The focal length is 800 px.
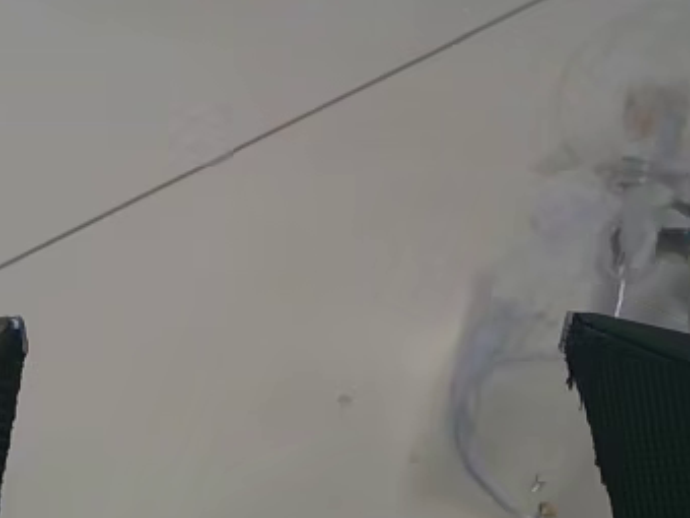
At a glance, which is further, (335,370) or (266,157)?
(266,157)

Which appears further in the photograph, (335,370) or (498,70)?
(498,70)

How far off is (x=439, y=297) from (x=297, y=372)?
0.06 metres

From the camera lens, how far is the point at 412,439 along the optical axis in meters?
0.22

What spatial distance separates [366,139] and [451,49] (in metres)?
0.11

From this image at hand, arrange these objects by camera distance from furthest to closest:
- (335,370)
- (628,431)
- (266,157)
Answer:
(266,157) > (335,370) > (628,431)

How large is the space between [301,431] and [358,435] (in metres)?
0.02

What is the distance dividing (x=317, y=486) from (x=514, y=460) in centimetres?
5.1

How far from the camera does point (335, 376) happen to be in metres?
0.24

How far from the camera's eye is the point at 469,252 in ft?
0.94

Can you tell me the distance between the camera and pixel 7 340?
0.09 metres

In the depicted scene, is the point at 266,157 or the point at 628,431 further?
the point at 266,157

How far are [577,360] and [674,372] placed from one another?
2.1cm

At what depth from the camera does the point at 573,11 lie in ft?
1.56

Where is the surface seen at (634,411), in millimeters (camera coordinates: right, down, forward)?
(31, 17, 92)

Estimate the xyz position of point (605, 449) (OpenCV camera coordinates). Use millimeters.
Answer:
(30, 22, 98)

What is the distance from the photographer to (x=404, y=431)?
22.4cm

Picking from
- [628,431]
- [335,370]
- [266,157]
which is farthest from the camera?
[266,157]

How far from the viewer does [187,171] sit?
345mm

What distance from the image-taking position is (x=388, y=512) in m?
0.20

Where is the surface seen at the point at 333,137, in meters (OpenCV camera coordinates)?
(-0.006, -0.055, 0.365)

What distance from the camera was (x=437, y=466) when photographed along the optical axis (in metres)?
0.21

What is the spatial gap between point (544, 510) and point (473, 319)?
69 millimetres
